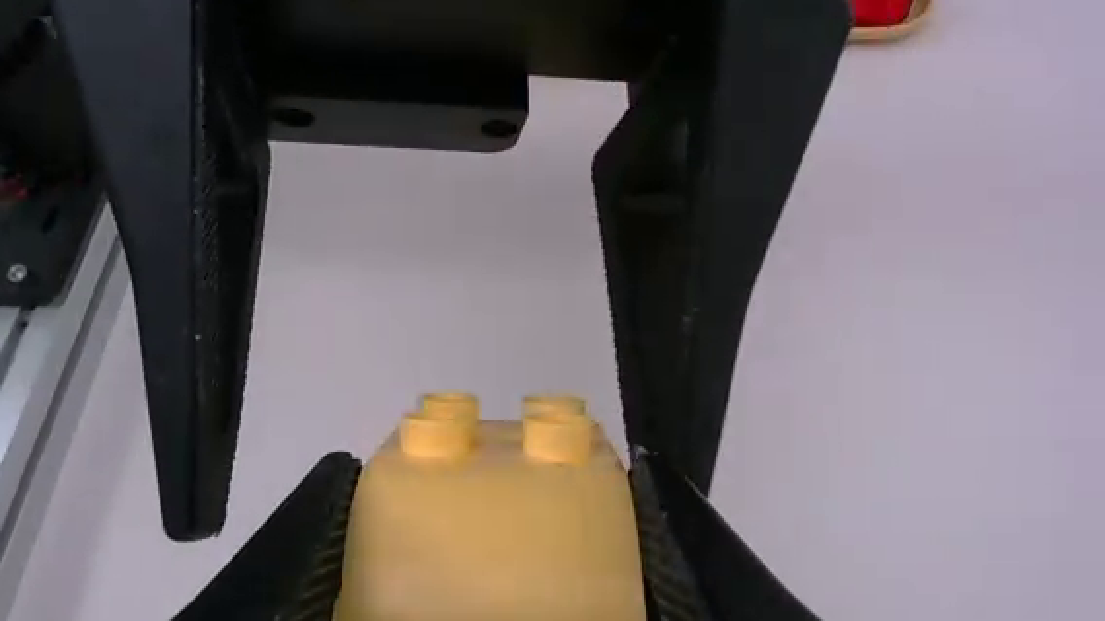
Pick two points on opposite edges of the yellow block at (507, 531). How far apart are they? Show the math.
Physical span ~ 3.0 cm
Endpoints: (349, 531), (635, 531)
Apparent span = 635 - 349 = 286 px
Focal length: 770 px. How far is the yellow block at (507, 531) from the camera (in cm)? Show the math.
Distance from the camera = focal length * physical span / apparent span = 770 * 3.0 / 286 = 8.1 cm
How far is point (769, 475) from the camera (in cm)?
32.5
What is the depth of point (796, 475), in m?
0.324
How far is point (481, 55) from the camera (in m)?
0.136
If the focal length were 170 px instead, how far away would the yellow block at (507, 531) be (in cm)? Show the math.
Distance from the camera = focal length * physical span / apparent span = 170 * 3.0 / 286 = 1.8 cm
